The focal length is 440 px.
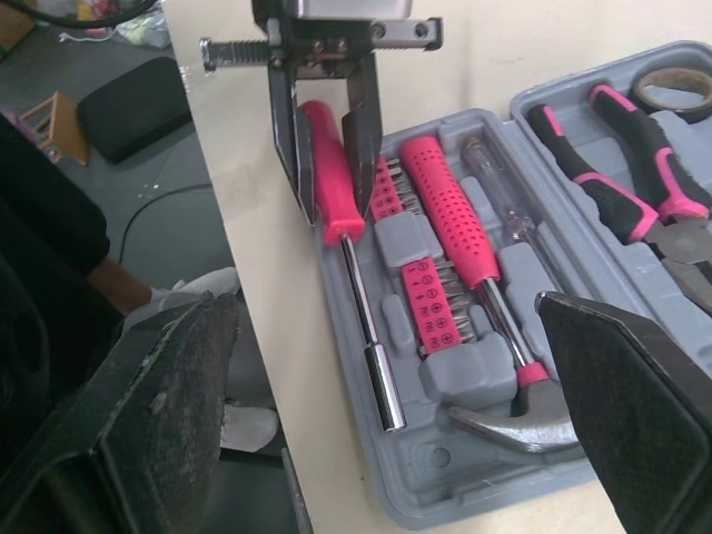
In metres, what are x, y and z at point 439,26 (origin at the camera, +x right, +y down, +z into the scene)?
(0.037, -0.109, 0.195)

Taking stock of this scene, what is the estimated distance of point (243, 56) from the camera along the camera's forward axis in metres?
0.189

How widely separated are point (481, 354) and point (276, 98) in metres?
0.143

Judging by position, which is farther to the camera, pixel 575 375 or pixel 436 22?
pixel 436 22

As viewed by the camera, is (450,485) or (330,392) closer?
(450,485)

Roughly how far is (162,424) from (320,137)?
0.178 metres

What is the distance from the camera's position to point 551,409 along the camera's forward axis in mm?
173

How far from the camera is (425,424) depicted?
18.4 centimetres

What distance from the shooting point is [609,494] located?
7.4 centimetres

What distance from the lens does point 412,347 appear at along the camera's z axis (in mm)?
200

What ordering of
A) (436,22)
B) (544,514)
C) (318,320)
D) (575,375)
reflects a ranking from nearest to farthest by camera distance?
1. (575,375)
2. (544,514)
3. (436,22)
4. (318,320)

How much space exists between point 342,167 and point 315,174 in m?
0.014

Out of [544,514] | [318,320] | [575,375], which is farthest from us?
[318,320]

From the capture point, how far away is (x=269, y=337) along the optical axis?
227mm

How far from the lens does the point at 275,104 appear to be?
19.2 centimetres

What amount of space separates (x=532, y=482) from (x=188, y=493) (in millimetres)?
135

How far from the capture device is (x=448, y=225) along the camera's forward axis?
22.1 centimetres

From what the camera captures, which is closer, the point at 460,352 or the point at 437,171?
the point at 460,352

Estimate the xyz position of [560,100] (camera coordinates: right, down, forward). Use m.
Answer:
(0.123, -0.102, 0.262)

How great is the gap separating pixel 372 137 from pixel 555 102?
13.3cm

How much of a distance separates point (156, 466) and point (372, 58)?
19.0 cm

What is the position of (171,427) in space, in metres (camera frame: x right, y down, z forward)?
(-0.027, 0.023, 0.064)

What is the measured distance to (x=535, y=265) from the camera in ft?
0.675
